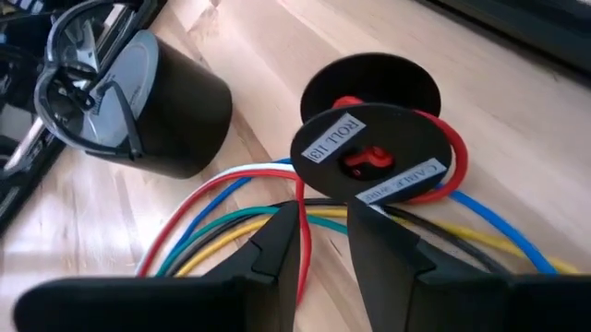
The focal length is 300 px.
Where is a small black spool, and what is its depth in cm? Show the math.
Location: (379, 124)
Edge pixels: (300, 128), (440, 128)
Size in pixels = 440 - 300 = 140 px
Actual size: about 5.1 cm
Distance from the camera = focal length * actual size / size in pixels = 300 * 5.1 / 140 = 10.9 cm
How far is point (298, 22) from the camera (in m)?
0.247
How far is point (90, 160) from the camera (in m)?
0.399
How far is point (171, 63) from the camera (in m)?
0.215
